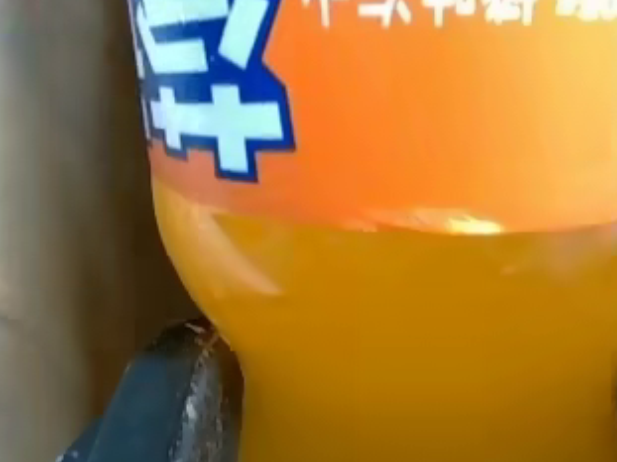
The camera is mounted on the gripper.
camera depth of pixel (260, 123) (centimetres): 7
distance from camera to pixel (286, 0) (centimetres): 6
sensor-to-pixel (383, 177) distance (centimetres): 6
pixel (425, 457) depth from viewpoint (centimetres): 8
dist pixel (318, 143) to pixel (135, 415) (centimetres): 3
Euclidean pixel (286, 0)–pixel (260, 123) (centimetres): 1
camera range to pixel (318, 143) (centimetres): 6
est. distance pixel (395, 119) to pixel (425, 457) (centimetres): 4
